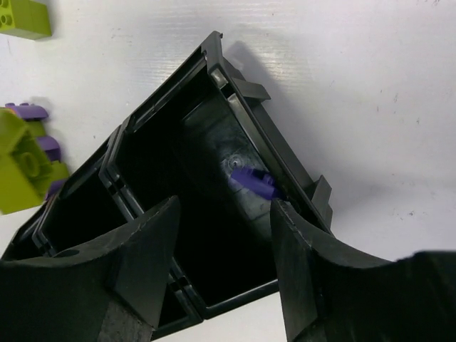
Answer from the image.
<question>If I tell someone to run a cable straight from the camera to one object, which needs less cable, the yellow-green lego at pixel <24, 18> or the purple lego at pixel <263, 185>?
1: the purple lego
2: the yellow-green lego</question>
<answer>1</answer>
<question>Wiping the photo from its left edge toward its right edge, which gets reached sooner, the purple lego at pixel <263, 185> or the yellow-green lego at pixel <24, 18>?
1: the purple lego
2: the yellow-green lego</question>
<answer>2</answer>
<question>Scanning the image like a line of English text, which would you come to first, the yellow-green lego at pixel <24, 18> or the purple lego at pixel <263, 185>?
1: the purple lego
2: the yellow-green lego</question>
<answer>2</answer>
